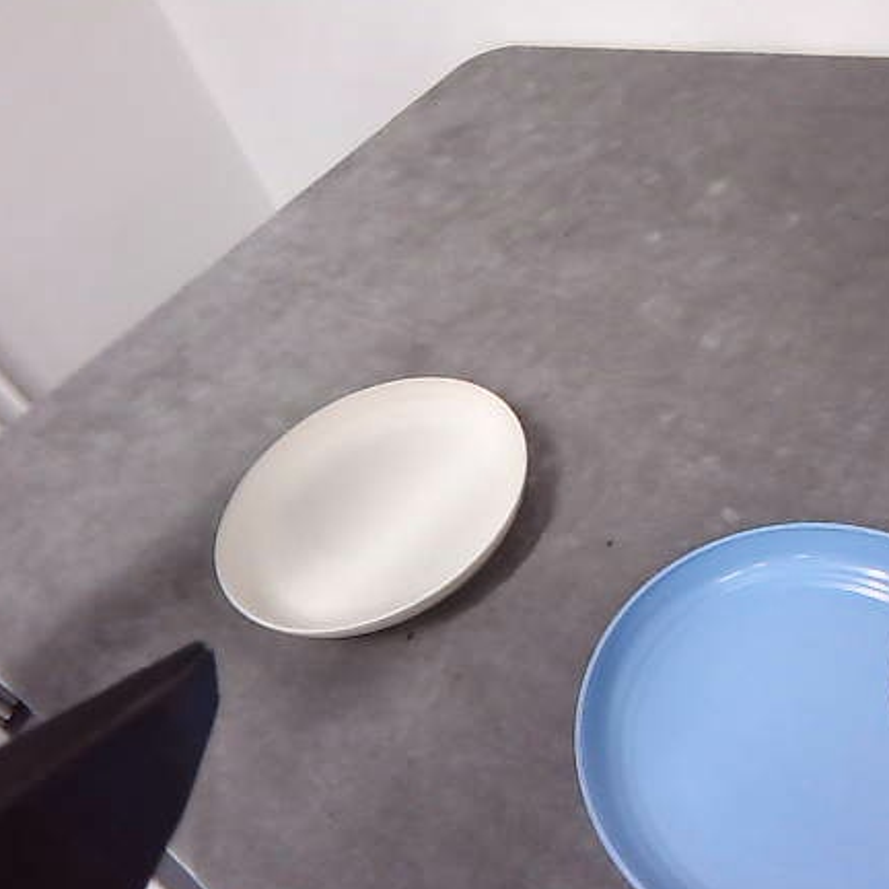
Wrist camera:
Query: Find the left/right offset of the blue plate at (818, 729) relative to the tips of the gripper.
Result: right: 11.3 centimeters
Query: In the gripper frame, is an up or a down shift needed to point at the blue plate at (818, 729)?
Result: down
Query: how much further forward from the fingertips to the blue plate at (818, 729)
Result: 22.8 centimeters
